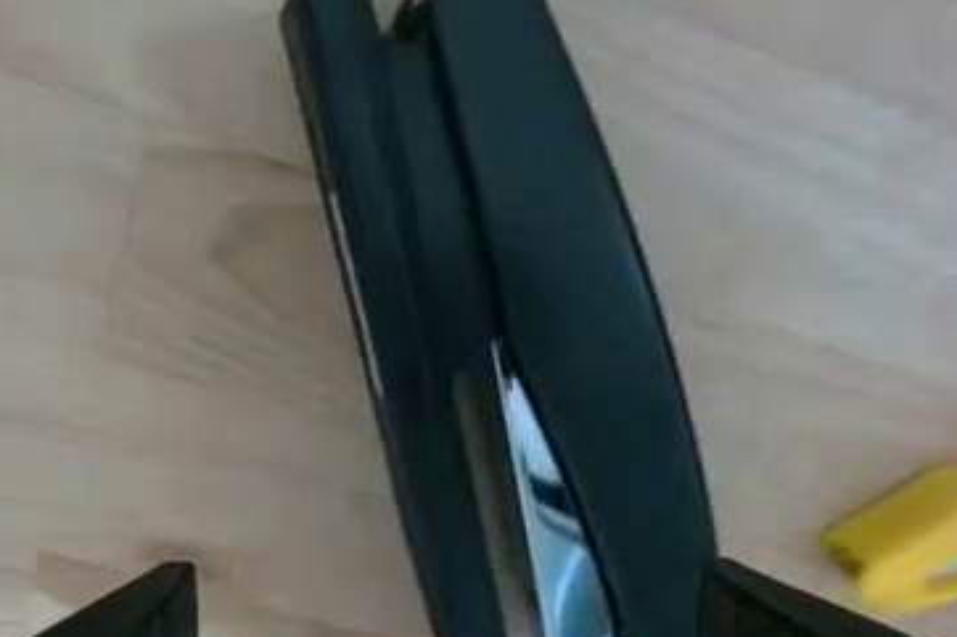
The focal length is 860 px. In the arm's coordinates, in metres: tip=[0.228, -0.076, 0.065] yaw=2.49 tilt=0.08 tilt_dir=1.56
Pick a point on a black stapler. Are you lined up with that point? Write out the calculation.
Black stapler: pixel (500, 376)
Where the gripper would land: (404, 430)
Offset right in the image ≈ 0.017 m
Offset up in the image ≈ 0.011 m
Image right, in the arm's axes = (cos(yaw), sin(yaw)) = (cos(2.49), sin(2.49)) = (-0.795, 0.606)
Image up, in the arm's axes = (-sin(yaw), cos(yaw)) = (-0.606, -0.795)
Move = offset right × image right + offset up × image up = 0.017 × (-0.795, 0.606) + 0.011 × (-0.606, -0.795) = (-0.020, 0.002) m
Target = tip + move = (0.228, -0.076) + (-0.020, 0.002) = (0.208, -0.074) m
Distance to move = √((-0.020)² + 0.002²) = 0.02010 m
Lined up (within 0.02 m)? 0.02010 ≥ 0.02, so no
